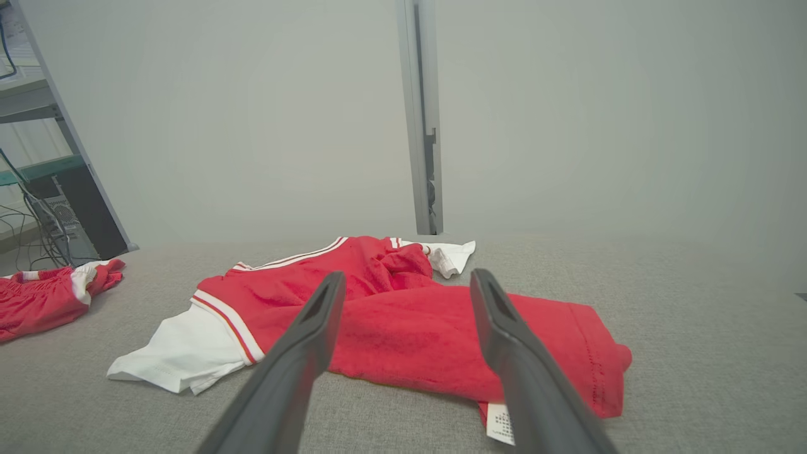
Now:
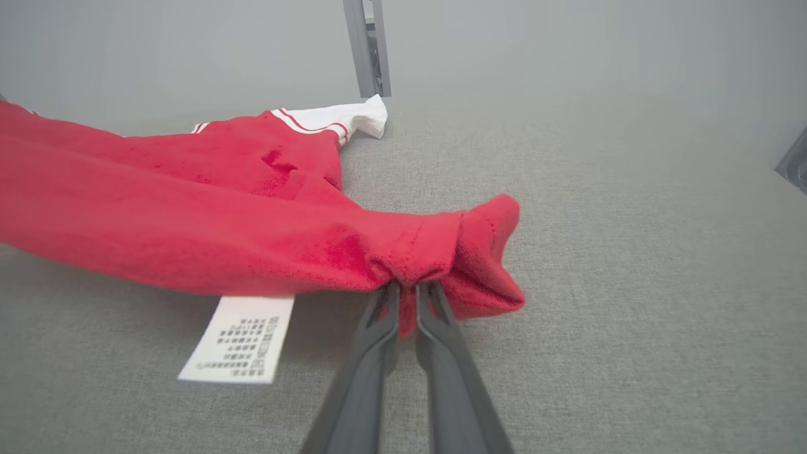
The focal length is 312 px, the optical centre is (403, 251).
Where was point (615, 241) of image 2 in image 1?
[702, 391]
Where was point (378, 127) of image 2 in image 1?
[462, 271]
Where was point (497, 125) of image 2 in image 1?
[563, 271]
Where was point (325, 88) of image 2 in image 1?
[386, 219]
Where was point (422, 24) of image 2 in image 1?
[473, 174]
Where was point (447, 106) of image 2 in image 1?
[512, 251]
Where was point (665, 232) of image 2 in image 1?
[745, 383]
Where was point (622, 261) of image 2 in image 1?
[714, 412]
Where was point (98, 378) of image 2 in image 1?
out of view
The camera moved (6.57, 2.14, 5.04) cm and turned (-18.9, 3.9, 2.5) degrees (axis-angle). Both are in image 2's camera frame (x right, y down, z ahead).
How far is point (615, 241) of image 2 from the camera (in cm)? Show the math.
Match in image 1: (702, 391)
Lens distortion: too large to triangulate
Depth by eye ~ 19.4 cm
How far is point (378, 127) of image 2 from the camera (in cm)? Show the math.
Match in image 1: (462, 271)
Lens distortion: small
With the camera's turn undone = (462, 271) rotated by (18.9, -3.9, -2.5) degrees = (440, 164)
Parallax in x = 440 - 378 = 62 px
Pixels from centre = 440 - 403 = 37 px
Depth = (focal length * move right - pixels from centre * move ahead) / parallax = (312 * 6.57 - 37 * 5.04) / 62 = (2049.84 - 186.48) / 62 = 1863.36 / 62 = 30.1 cm
